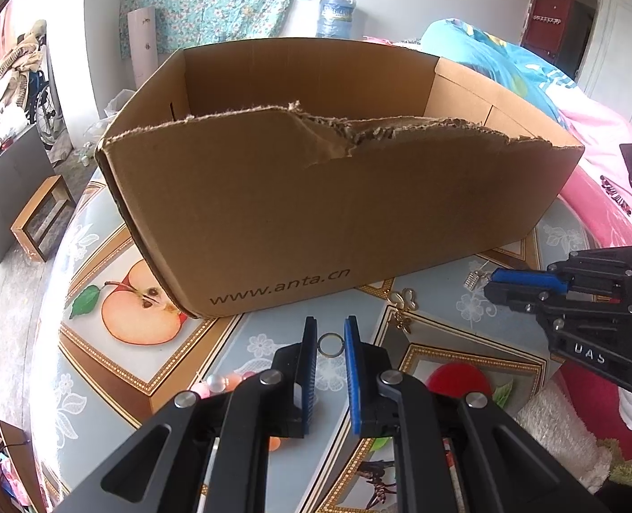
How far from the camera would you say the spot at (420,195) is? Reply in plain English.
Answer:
It's roughly 11.6 cm from the lens.
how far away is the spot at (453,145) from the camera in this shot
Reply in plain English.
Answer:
It's about 9.4 cm away.
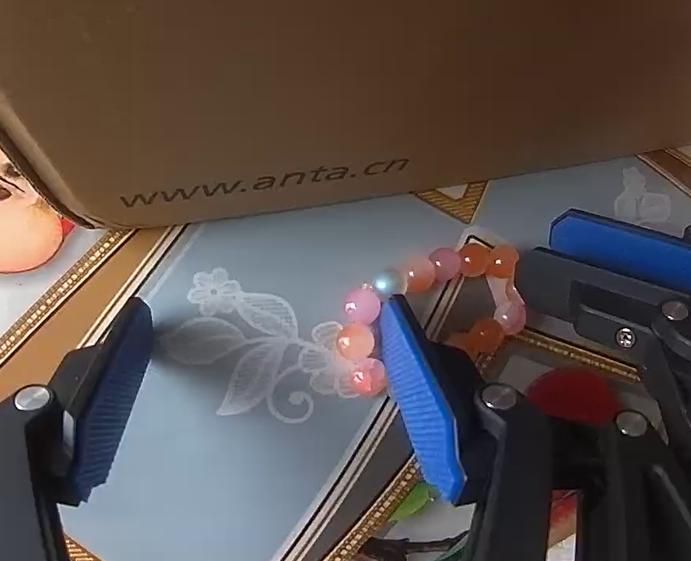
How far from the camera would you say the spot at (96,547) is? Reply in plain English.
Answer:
It's roughly 10.2 cm from the lens.
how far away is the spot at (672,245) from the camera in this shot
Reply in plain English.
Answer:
It's about 11.3 cm away.
